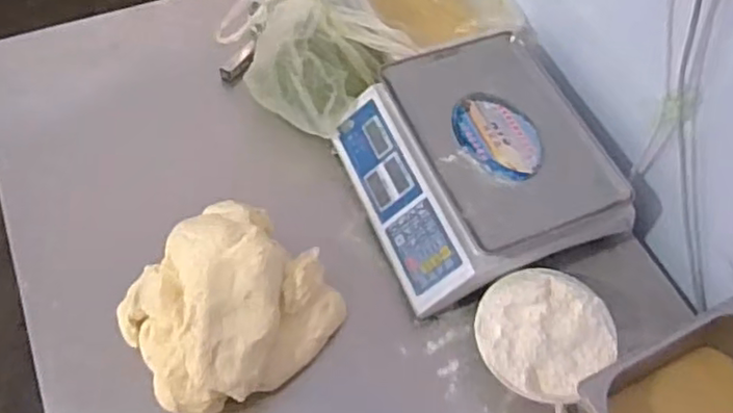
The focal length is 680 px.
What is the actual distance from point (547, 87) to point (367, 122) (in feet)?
0.86

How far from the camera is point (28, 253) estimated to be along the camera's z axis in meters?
0.95

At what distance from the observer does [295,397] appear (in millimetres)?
830

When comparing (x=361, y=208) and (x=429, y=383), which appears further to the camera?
(x=361, y=208)

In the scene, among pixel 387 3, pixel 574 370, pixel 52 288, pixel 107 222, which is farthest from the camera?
pixel 387 3

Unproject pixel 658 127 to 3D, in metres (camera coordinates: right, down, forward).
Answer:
(0.375, -0.101, 0.853)

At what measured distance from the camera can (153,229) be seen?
997 millimetres

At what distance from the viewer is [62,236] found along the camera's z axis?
0.97 meters

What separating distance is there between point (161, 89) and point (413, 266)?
51.7 centimetres

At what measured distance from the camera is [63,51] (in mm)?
1090

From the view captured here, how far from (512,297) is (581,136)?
0.26 meters

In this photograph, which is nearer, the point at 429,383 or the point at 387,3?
the point at 429,383

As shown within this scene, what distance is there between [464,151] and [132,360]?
49.6cm

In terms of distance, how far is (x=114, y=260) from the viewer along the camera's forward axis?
37.52 inches

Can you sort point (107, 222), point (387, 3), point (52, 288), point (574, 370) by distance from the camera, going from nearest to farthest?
1. point (574, 370)
2. point (52, 288)
3. point (107, 222)
4. point (387, 3)

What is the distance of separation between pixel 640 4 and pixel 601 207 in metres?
0.26

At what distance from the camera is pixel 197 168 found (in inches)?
41.91

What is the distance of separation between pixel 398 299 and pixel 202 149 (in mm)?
404

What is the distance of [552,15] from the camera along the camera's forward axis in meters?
1.01

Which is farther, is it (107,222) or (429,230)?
(107,222)

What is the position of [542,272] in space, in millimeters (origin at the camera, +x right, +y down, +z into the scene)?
(222, 83, 852)

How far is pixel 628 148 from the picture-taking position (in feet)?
3.06

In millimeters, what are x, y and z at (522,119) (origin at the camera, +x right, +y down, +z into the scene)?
(217, -122, 934)
